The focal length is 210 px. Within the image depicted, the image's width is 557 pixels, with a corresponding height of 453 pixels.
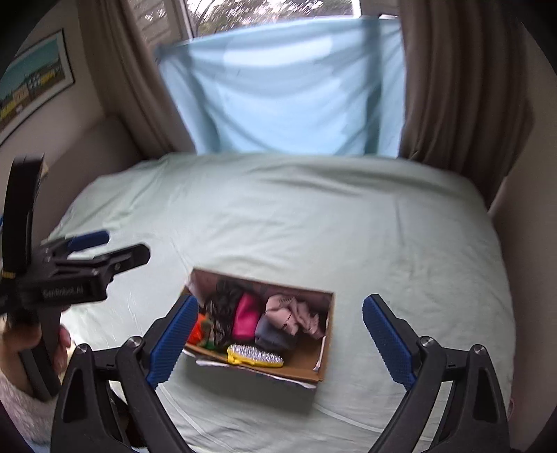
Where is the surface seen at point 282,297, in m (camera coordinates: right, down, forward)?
(0.008, 0.113, 0.404)

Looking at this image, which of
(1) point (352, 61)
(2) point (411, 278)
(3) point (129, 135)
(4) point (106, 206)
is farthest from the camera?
(3) point (129, 135)

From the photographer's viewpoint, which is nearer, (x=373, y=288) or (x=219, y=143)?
(x=373, y=288)

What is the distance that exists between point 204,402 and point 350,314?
0.381 metres

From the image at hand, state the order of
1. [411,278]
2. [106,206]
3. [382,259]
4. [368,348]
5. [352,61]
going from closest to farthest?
[368,348], [411,278], [382,259], [352,61], [106,206]

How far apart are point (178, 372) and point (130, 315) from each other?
9.95 inches

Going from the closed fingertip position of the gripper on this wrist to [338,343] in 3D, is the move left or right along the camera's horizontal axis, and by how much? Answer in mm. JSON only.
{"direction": "right", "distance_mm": 125}

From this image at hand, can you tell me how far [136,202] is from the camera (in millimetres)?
844

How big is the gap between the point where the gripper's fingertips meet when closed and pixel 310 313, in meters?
0.298

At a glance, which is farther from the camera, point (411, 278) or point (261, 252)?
point (261, 252)

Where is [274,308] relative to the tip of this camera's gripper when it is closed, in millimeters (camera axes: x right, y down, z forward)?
(-9, 92, 253)

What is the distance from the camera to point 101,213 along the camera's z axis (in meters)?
0.754

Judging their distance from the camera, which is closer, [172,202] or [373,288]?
[373,288]

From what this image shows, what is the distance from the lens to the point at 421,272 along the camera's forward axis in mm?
454

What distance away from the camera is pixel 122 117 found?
0.897m

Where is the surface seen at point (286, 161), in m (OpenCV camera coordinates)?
(0.028, -0.290, 0.768)

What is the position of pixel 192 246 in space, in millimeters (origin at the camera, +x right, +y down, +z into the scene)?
(-270, 25, 629)

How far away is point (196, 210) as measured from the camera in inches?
29.16

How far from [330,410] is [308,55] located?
1172 mm

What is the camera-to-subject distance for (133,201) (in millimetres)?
837

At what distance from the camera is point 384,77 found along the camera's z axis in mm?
633

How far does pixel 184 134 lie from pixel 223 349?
1.185 m

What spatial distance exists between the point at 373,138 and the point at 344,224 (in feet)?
2.007

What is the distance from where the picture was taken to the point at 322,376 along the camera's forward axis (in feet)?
0.942

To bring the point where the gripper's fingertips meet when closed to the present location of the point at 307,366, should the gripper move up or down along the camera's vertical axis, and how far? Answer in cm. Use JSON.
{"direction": "down", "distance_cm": 22.1}

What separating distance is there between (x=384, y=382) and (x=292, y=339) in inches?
8.57

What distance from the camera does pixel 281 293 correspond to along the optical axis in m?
0.413
